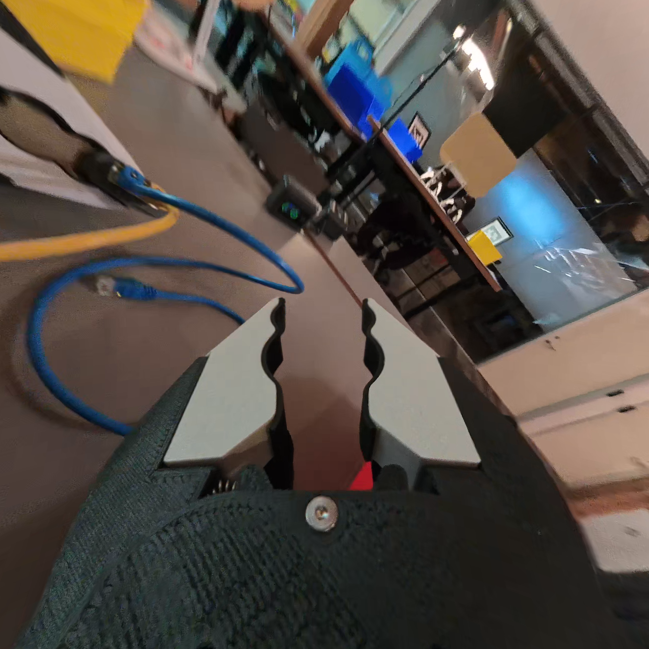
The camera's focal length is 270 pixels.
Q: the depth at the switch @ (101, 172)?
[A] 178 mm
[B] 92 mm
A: A
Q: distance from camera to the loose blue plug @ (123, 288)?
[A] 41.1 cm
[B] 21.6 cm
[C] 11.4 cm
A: B
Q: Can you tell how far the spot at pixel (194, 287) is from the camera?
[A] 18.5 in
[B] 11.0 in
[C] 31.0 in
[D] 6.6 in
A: B
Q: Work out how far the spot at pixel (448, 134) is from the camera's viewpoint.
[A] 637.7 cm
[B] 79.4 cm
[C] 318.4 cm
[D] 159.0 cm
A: C
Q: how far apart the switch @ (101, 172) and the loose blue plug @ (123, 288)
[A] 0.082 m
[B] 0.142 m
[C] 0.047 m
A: A
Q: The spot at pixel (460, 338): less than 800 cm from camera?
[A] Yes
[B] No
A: A
